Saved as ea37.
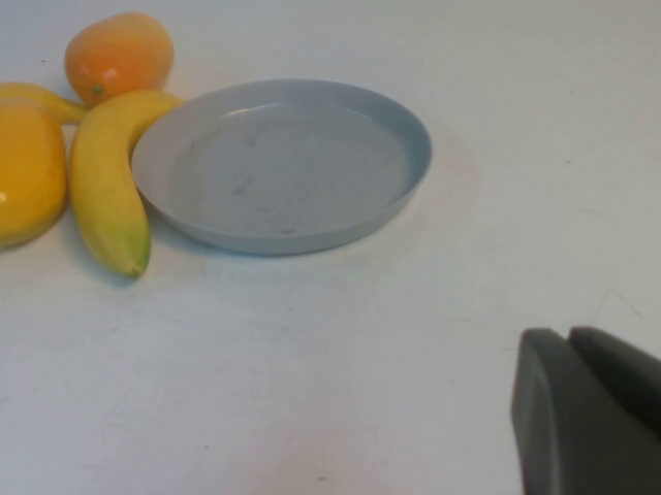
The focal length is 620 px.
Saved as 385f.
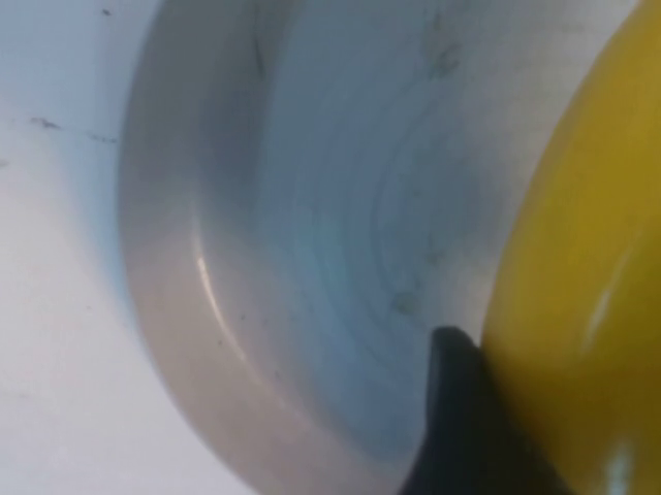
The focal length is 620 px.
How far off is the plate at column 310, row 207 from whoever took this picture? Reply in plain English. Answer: The estimated depth of the plate at column 310, row 207 from the camera is 5.7 inches.
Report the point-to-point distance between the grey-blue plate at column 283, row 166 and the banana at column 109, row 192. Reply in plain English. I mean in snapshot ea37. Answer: A straight line from the grey-blue plate at column 283, row 166 to the banana at column 109, row 192 would be 4.1 inches long.
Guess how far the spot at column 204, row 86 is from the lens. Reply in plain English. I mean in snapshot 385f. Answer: The spot at column 204, row 86 appears at a camera distance of 5.3 inches.
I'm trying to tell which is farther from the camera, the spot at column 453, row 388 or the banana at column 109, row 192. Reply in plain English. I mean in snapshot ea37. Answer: Between the spot at column 453, row 388 and the banana at column 109, row 192, the greater distance from the camera belongs to the banana at column 109, row 192.
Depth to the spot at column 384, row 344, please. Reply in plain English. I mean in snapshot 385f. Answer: From the lens, the spot at column 384, row 344 is about 6.2 inches away.
